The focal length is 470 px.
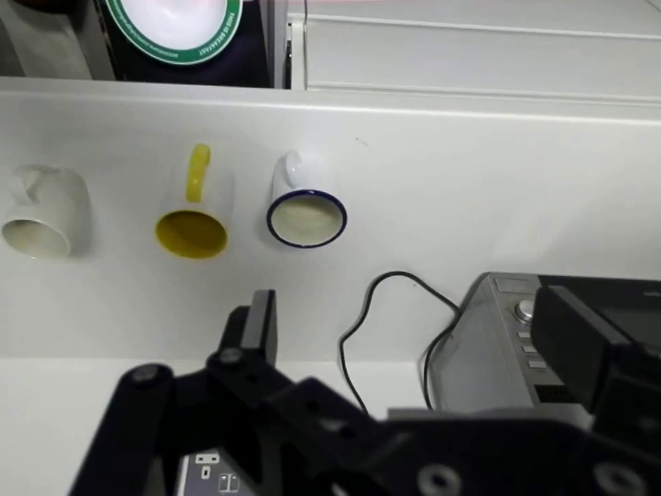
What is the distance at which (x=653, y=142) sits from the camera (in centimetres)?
58.5

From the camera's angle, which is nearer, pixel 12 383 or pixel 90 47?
pixel 90 47

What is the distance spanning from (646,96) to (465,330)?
0.41 m

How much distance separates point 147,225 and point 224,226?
17.9cm

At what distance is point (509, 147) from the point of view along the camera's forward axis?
1.884ft

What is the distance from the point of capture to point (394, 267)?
72.7cm

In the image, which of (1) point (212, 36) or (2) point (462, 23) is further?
(2) point (462, 23)

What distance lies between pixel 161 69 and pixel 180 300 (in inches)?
14.06

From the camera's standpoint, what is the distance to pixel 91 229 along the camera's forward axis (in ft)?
2.10

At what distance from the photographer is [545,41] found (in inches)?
27.56

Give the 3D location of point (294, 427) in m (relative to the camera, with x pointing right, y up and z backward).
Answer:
(-0.007, -0.032, -0.084)

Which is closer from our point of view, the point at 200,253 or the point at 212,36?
the point at 200,253

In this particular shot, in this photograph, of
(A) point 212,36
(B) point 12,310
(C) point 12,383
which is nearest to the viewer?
(A) point 212,36

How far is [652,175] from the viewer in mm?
623

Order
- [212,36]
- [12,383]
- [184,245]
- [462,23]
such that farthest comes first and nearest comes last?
[12,383] → [462,23] → [212,36] → [184,245]

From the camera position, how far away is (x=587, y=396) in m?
0.13

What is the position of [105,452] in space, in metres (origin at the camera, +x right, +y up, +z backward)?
(-0.040, -0.037, -0.082)

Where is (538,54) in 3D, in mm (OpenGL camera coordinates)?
(290, 272, -674)

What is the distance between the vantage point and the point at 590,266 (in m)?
0.75

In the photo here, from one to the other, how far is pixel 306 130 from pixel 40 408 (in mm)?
706

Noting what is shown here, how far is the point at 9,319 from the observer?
78.5 centimetres

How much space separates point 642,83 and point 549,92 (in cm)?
14.2

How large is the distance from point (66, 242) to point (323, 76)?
1.173 ft
